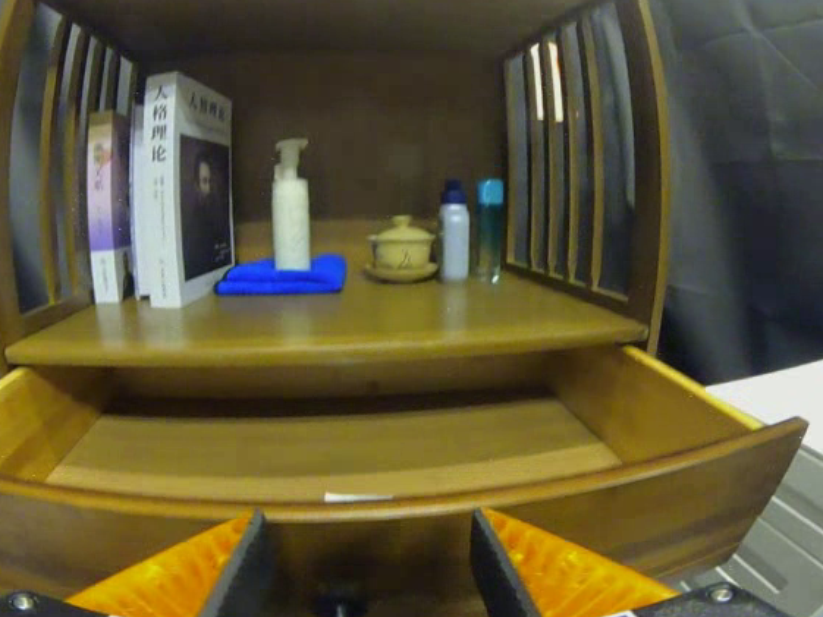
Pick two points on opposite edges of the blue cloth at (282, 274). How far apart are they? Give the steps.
True size ≈ 13.2 cm
Edge pixels: (224, 276), (345, 272)
Apparent size = √((345 - 224)² + (276 - 272)²) = 121 px
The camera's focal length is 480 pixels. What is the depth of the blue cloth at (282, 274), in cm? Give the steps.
Distance = focal length × true size / apparent size = 480 × 13.2 / 121 = 52.4 cm
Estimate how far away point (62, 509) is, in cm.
15.4
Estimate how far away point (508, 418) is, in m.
0.44
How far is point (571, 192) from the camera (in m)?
0.46
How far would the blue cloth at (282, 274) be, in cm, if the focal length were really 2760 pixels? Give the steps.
Distance = focal length × true size / apparent size = 2760 × 13.2 / 121 = 301.1 cm
